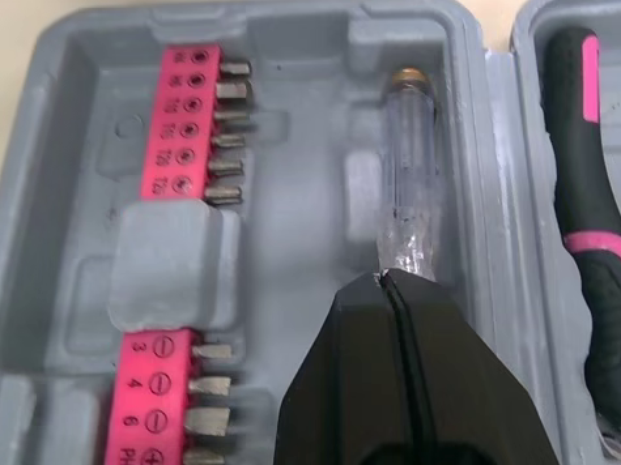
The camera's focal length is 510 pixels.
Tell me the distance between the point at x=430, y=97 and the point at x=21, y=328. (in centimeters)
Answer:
12.1
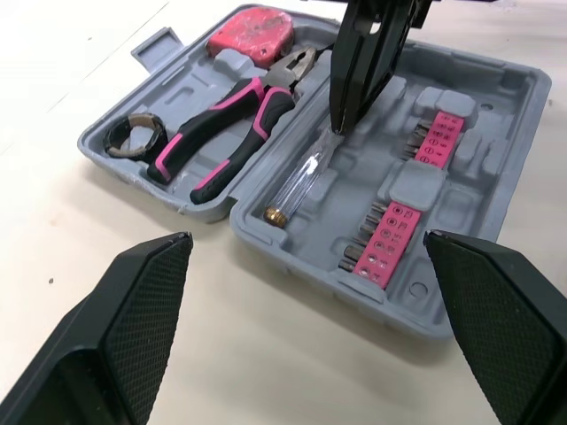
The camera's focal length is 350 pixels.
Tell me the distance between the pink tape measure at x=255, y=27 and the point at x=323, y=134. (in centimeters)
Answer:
13.5
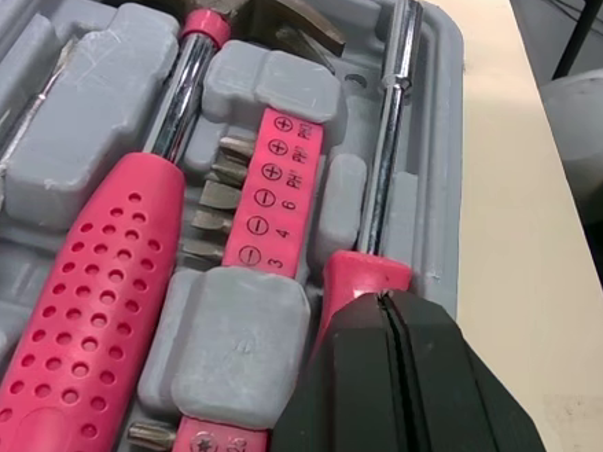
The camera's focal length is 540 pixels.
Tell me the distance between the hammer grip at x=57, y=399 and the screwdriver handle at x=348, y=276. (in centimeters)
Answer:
5.6
